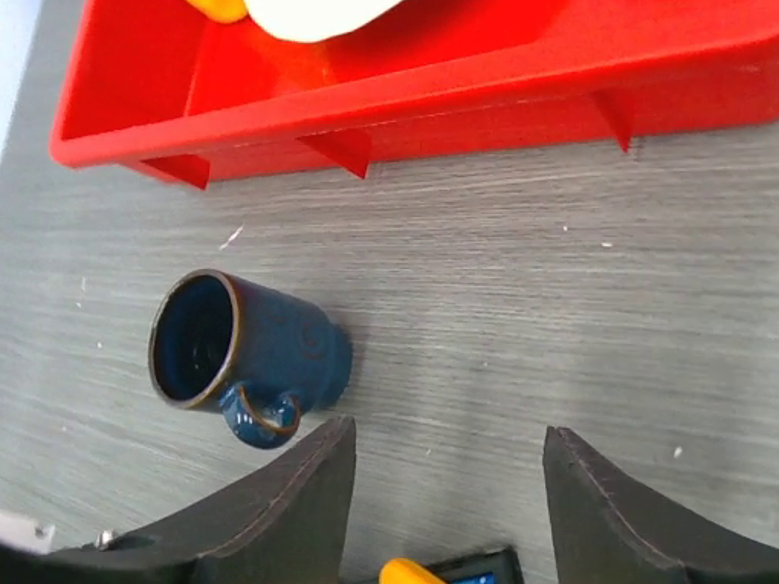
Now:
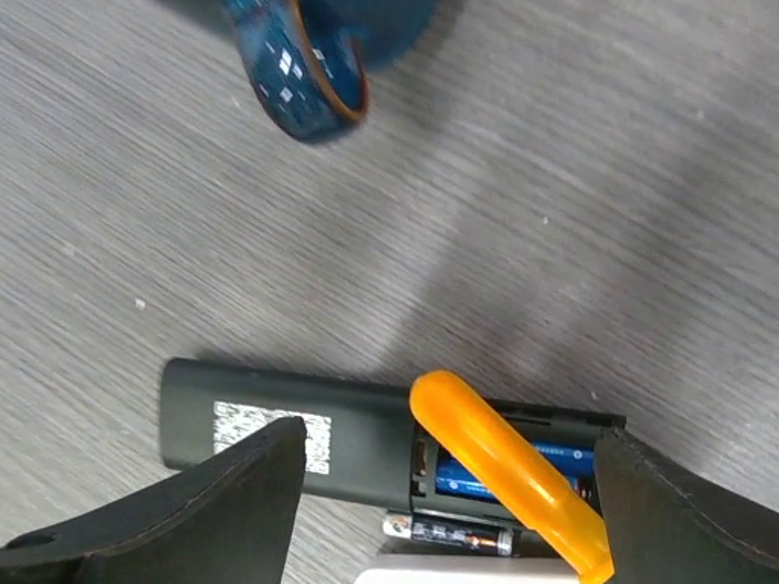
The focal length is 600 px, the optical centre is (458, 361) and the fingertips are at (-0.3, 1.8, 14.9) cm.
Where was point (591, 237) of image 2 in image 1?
[455, 451]
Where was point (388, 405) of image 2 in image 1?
out of view
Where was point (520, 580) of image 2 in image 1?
out of view
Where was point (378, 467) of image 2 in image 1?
out of view
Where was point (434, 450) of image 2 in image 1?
out of view
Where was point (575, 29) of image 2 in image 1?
[415, 347]
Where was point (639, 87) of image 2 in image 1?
[452, 363]
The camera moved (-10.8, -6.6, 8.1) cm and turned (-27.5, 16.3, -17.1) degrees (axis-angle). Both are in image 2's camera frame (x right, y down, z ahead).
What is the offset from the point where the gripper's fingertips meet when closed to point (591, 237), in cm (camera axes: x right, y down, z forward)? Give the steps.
Match in image 1: (455, 451)
Lens distortion: small
With the camera's turn undone = (455, 451) rotated by (27.5, -16.3, 17.1) degrees = (291, 121)
Parallax in x = 291 - 591 = -300 px
Pixels from centre = 291 - 458 = -167 px
Depth = (focal length * move right - pixels from centre * move ahead) / parallax = (600 * (-10.8) - (-167) * 8.1) / (-300) = (-6480 - (-1352.7)) / (-300) = -5127.3 / (-300) = 17.1 cm
Right of the camera = (x - centre x) * depth / focal length = (591 - 458) * 17.1 / 600 = 3.8 cm
Down from the camera = (y - centre y) * depth / focal length = (237 - 361) * 17.1 / 600 = -3.5 cm
Offset = (right, down, depth) - fingertips = (3.8, -3.5, 17.1) - (-0.3, 1.8, 14.9) = (4.1, -5.3, 2.2) cm
Between the fingers? no
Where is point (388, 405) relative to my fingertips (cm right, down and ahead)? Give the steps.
Match in image 1: out of view, so can't triangulate
Depth ~ 18.1 cm
Right of the camera = (x - centre x) * depth / focal length = (388 - 458) * 18.1 / 600 = -2.1 cm
Down from the camera = (y - centre y) * depth / focal length = (405 - 361) * 18.1 / 600 = 1.3 cm
Offset = (right, down, depth) - fingertips = (-2.1, 1.3, 18.1) - (-0.3, 1.8, 14.9) = (-1.8, -0.5, 3.2) cm
Between the fingers? no
